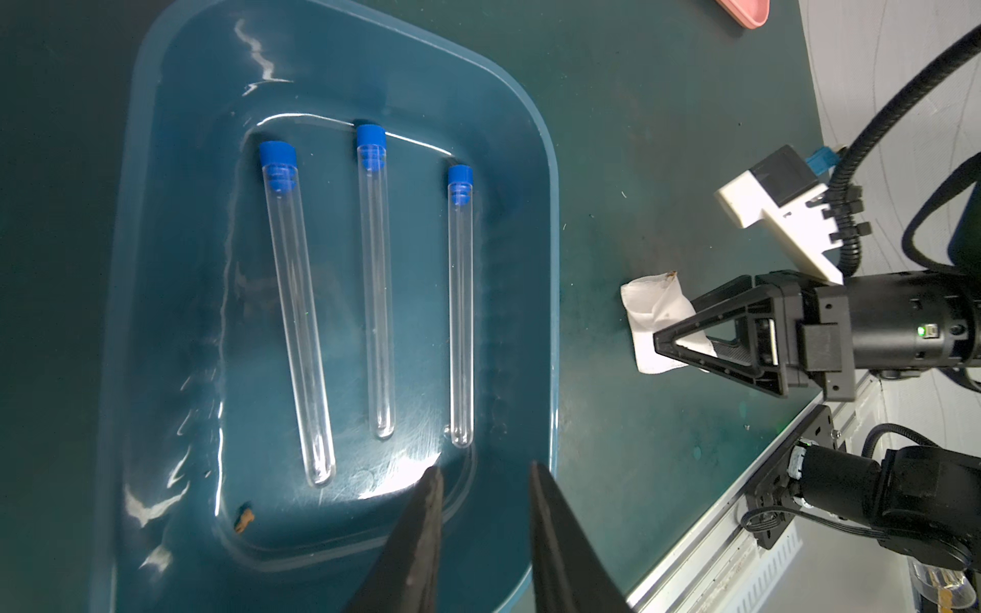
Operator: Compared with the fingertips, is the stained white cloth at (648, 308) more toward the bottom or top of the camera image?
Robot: The stained white cloth at (648, 308) is nearer the top of the camera image than the fingertips.
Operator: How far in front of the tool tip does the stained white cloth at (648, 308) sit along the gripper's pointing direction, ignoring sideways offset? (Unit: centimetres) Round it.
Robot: Approximately 18 centimetres.
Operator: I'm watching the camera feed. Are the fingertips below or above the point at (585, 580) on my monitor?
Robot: The fingertips appear above the point at (585, 580) in the photo.
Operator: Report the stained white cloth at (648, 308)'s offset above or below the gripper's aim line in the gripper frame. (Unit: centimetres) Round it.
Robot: It's 4 centimetres down in the gripper's frame.
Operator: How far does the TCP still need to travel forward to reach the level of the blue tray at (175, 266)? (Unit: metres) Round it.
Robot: It's 0.05 metres.
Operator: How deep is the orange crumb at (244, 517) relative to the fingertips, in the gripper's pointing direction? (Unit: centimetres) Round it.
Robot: The orange crumb at (244, 517): 4 centimetres.
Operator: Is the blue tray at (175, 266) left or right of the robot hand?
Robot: left
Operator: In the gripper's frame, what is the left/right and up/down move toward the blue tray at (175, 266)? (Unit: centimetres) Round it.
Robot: It's 11 centimetres left and 4 centimetres up.
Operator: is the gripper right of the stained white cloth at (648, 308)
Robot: no
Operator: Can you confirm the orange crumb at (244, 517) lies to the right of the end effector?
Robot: no
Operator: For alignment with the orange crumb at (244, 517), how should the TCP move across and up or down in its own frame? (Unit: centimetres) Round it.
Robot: Move 11 centimetres left and 7 centimetres down.
